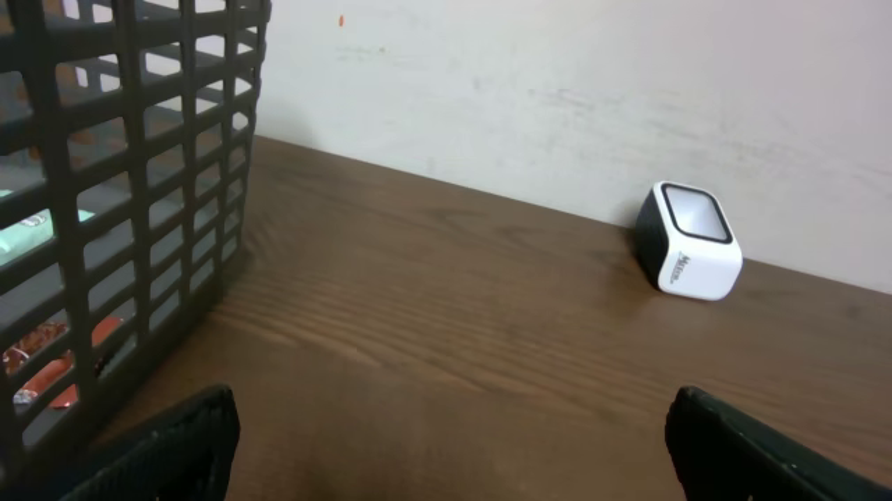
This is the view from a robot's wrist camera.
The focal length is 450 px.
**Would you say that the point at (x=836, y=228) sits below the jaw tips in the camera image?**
no

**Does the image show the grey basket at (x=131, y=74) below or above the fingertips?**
above

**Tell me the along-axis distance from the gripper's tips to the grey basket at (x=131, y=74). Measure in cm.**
about 10.4 centimetres

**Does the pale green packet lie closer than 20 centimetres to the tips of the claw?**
no

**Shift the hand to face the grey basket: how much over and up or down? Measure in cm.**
left: 11.5 centimetres and up: 5.8 centimetres

